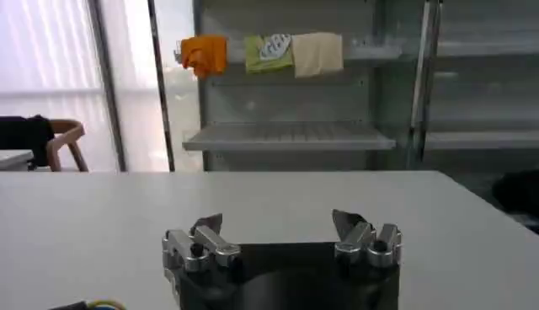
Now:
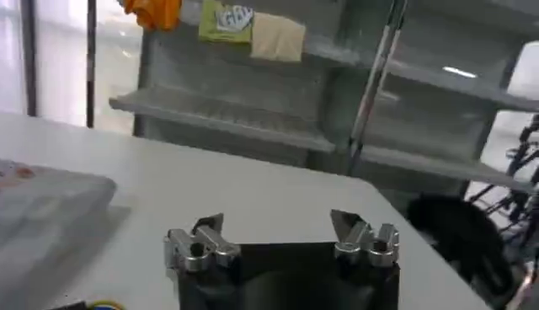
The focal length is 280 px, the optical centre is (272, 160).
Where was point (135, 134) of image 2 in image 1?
[205, 169]
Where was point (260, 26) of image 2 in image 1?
[299, 47]
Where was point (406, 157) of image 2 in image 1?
[478, 138]
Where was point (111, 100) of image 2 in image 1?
[184, 144]
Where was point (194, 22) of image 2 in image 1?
[240, 60]
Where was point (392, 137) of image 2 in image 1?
[457, 119]
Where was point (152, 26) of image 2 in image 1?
[206, 72]
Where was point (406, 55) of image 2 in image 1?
[457, 31]
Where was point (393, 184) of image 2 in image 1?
[470, 168]
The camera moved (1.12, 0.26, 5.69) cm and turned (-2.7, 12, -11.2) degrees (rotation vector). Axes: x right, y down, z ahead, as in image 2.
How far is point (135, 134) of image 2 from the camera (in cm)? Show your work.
Match in image 1: (205, 169)
Lens distortion: small
Without the rotation = (205, 169) rotated by (2.7, -12, 11.2) degrees = (140, 136)
Shift in x = 140 - 135 = 5 px, too small to triangulate
Depth ≈ 143.6 cm
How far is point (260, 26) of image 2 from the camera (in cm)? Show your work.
Match in image 1: (299, 47)
Lens distortion: small
Without the rotation = (299, 47) rotated by (2.7, -12, 11.2) degrees = (264, 34)
Shift in y = 34 - 26 = 8 px, too small to triangulate
Depth ≈ 99.4 cm
